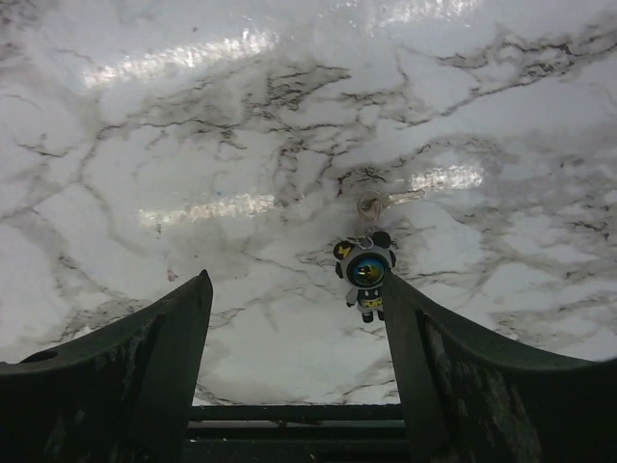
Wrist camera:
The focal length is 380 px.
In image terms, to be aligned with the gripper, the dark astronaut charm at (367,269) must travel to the left.
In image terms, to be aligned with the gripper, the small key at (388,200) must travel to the left.
